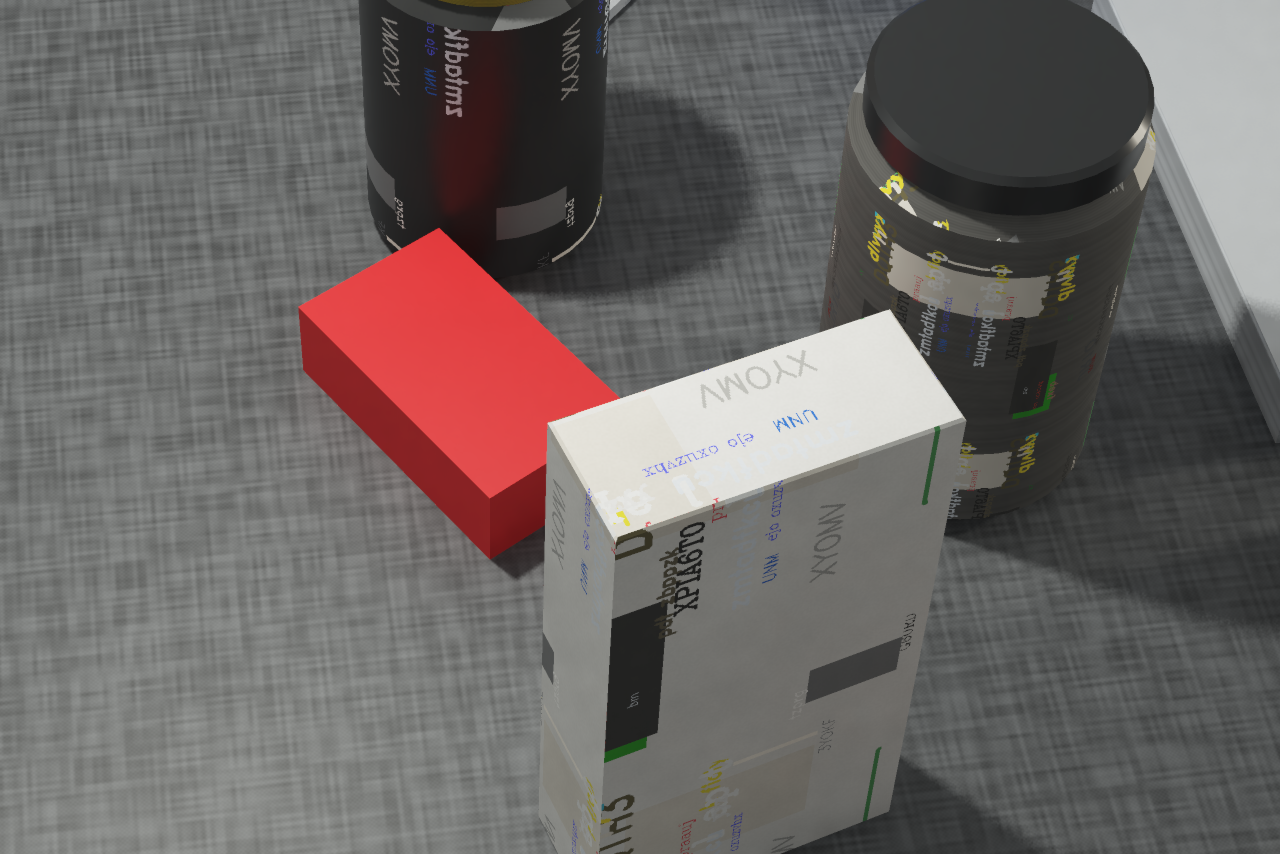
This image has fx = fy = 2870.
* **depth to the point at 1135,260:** 96.9 cm
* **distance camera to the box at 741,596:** 70.4 cm
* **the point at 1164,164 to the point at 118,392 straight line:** 36.2 cm
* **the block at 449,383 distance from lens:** 88.3 cm
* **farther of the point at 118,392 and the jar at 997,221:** The point at 118,392
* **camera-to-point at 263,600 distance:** 86.5 cm
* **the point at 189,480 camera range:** 89.3 cm
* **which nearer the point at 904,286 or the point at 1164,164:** The point at 904,286
